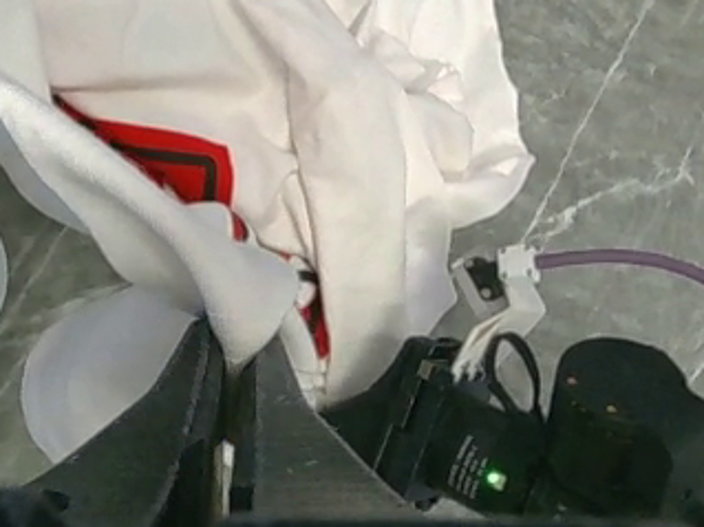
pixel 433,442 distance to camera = 45.7 cm
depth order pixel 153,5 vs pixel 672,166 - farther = pixel 672,166
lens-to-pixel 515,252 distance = 47.9 cm
